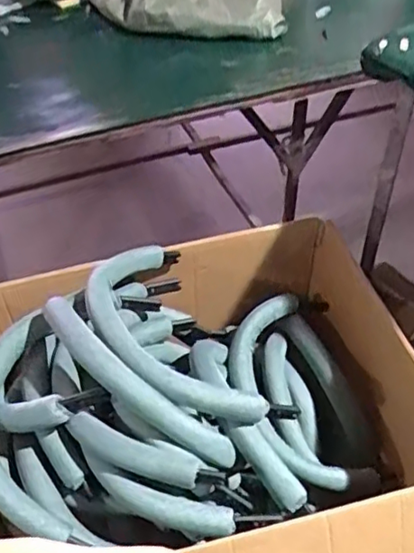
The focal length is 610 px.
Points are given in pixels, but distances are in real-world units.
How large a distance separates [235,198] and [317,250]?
1.033m

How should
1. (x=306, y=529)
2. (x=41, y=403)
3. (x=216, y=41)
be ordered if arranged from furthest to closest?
(x=216, y=41), (x=41, y=403), (x=306, y=529)

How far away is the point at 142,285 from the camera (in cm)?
118.1

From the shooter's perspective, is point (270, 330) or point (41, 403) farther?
point (270, 330)

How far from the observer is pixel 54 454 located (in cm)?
92.2

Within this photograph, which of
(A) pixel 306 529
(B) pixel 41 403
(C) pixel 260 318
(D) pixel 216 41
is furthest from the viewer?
(D) pixel 216 41

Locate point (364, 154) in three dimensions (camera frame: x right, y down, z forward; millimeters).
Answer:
(408, -308, 1690)

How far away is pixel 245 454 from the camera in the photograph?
90.8 centimetres

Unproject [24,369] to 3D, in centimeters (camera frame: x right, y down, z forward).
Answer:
(-31.0, 15.7, 100.1)

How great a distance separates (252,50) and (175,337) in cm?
67.3

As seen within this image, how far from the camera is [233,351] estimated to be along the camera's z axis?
116.1 centimetres

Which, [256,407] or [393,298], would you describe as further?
[393,298]

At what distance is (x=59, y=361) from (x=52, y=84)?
69.7 cm

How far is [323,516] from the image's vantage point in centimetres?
81.5

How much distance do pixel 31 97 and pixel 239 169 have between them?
0.904 m

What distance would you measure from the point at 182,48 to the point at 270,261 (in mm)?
510

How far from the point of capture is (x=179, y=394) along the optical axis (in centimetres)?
88.1

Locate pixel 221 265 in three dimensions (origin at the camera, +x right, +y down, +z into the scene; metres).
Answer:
(0.028, -0.018, 1.255)

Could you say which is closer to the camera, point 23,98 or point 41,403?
point 41,403

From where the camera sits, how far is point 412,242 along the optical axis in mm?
2025

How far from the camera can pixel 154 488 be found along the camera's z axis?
0.855m

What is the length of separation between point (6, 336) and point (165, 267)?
347 millimetres

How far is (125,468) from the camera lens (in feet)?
2.865
